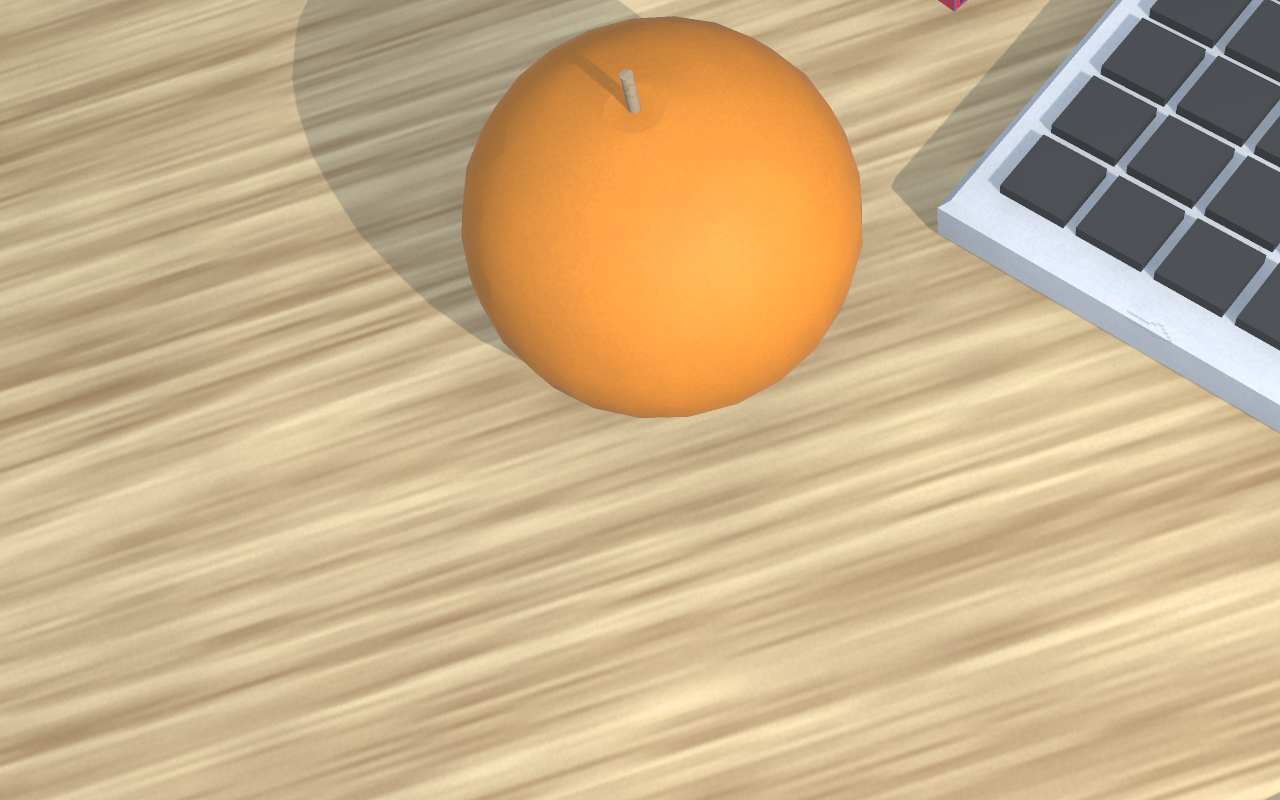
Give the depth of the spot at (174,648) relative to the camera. 40 centimeters
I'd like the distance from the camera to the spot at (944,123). 43 centimeters
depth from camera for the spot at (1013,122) 41 centimeters
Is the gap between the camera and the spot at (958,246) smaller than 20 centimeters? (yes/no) no
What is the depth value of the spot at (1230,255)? 39 centimeters
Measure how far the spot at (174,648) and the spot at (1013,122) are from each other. 21 centimeters
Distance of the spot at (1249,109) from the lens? 40 centimeters
